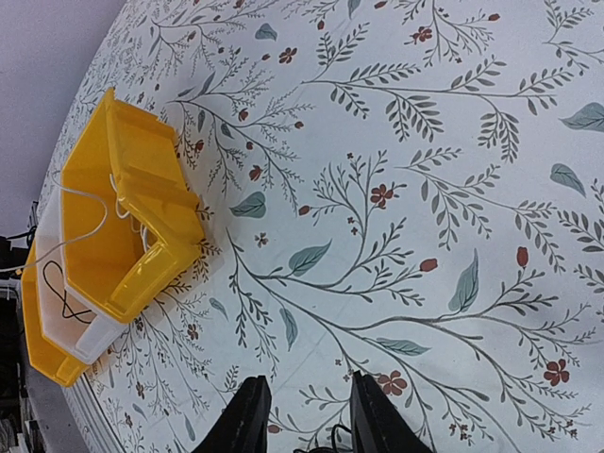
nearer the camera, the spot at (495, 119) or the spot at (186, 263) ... The spot at (495, 119)
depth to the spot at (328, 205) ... 19.6 cm
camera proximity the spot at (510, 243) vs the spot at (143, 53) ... The spot at (510, 243)
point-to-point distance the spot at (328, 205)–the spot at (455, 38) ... 13.7 cm
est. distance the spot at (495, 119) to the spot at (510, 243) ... 6.8 cm
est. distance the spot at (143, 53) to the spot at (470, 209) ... 46.9 cm
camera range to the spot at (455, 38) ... 16.5 cm
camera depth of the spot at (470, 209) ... 15.2 cm
